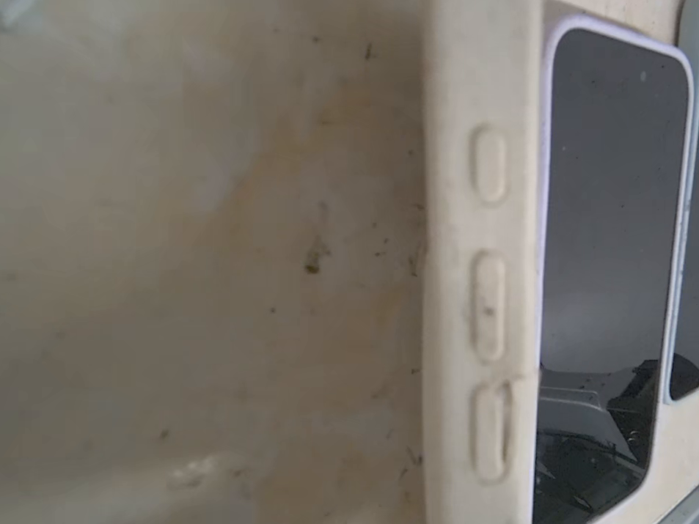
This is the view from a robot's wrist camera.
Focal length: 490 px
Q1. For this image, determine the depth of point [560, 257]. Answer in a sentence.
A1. I'd say 13 centimetres.

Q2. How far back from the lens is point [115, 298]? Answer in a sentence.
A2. I'd estimate 9 centimetres.

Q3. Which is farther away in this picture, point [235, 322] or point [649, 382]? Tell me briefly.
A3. Point [649, 382], by depth.

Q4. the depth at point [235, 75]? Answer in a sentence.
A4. Point [235, 75] sits about 9 centimetres away.

